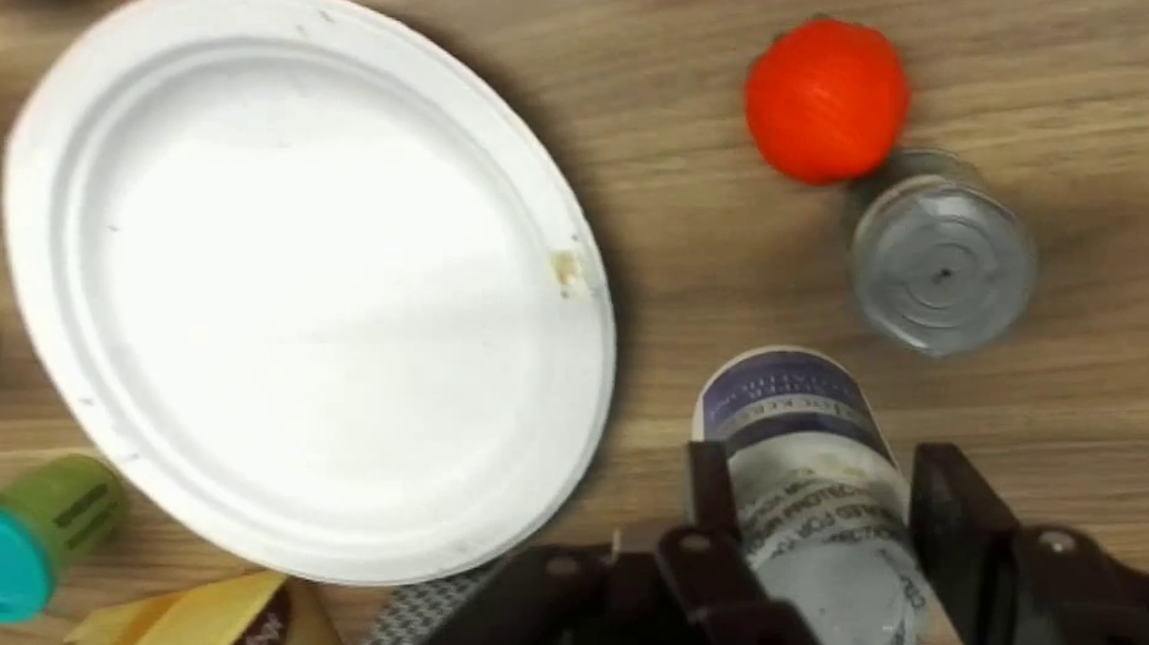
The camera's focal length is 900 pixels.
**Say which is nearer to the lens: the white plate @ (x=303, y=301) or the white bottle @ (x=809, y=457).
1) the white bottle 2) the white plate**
1)

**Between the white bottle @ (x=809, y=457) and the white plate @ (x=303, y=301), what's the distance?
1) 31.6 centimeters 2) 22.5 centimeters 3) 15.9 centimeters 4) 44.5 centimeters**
2)

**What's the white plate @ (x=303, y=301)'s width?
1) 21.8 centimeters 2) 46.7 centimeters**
1)

